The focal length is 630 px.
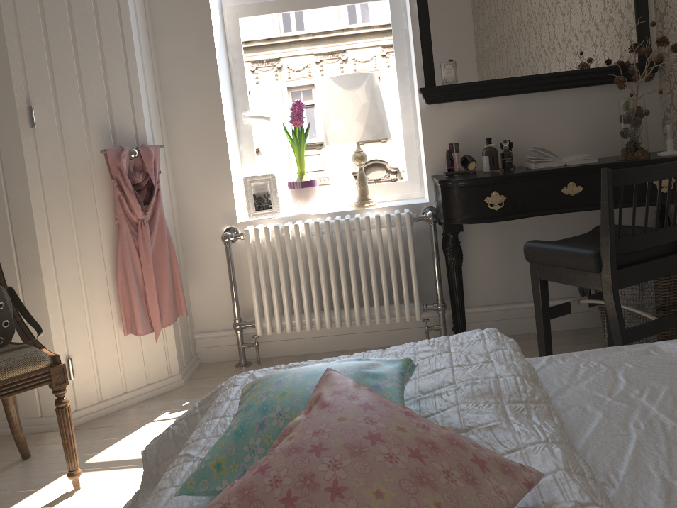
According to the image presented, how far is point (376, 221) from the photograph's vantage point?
2901mm

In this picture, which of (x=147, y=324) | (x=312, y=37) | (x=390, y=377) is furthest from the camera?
(x=312, y=37)

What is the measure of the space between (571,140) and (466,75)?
0.59 metres

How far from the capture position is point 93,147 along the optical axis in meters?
2.62

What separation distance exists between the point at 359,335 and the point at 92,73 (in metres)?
1.72

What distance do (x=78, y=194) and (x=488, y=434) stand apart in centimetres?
210

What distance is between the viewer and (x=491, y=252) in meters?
3.06

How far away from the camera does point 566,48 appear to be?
9.36ft

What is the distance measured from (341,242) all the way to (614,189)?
3.97ft

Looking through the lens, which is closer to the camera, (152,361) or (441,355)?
(441,355)

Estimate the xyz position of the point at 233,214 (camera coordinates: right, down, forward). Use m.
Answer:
(-0.52, -0.20, 3.10)

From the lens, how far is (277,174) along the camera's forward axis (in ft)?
10.8

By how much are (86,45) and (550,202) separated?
2.06m

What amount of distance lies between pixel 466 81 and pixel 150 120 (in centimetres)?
149

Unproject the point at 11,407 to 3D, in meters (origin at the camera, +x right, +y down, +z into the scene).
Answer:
(-1.17, 0.54, 2.30)

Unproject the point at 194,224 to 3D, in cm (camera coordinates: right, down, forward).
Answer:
(-72, -15, 312)

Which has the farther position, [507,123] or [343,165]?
[343,165]

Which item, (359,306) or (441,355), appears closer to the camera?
(441,355)

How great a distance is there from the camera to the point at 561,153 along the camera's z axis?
9.68 ft

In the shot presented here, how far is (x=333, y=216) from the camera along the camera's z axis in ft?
10.1

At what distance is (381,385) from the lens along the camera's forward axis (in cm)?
109

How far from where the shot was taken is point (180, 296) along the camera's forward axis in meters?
2.91

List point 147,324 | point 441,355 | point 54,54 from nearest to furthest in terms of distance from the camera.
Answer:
point 441,355, point 54,54, point 147,324
